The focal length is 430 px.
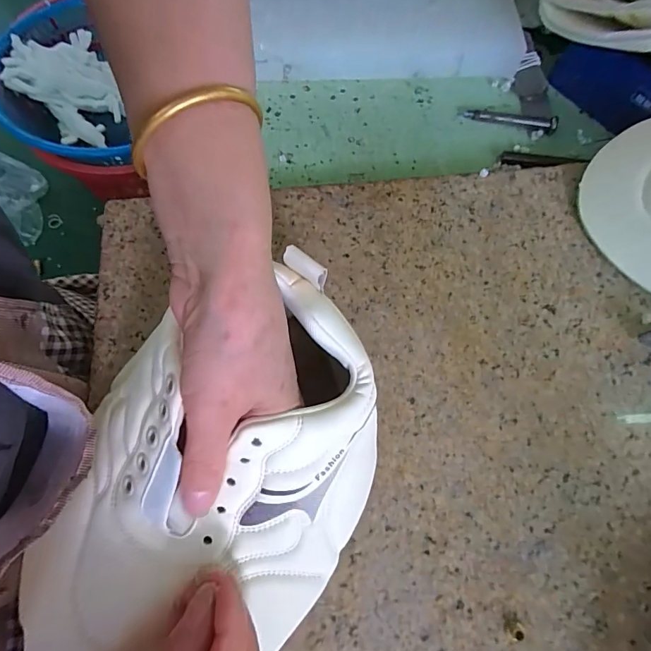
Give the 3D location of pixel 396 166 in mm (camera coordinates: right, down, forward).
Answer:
(59, -132, 358)

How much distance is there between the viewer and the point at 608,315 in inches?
11.39

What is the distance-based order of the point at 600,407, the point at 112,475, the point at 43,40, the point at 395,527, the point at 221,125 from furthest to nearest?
the point at 43,40 → the point at 600,407 → the point at 395,527 → the point at 112,475 → the point at 221,125

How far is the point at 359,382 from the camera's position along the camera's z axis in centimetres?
20.8

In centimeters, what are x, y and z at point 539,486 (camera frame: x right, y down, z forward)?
(12.5, 9.4, 24.9)

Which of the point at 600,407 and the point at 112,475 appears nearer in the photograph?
the point at 112,475

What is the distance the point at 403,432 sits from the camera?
25.9cm

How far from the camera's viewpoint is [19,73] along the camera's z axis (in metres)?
0.91

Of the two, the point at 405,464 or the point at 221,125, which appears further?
the point at 405,464

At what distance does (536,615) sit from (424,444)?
0.10m

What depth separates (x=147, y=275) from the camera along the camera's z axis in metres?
0.29

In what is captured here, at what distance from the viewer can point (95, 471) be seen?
22.2 cm

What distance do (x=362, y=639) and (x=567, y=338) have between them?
218mm

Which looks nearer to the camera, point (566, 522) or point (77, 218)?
point (566, 522)

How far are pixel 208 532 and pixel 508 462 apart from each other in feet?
0.57

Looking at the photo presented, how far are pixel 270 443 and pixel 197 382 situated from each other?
0.147 ft

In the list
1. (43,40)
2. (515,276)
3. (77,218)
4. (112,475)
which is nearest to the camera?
(112,475)

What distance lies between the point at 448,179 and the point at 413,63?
0.14 meters

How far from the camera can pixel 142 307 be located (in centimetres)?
28.4

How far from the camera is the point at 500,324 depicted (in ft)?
0.94

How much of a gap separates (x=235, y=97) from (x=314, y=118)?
0.22 meters

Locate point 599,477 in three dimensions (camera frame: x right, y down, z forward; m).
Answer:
(0.160, 0.089, 0.251)

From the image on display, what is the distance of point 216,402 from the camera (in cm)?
17.2
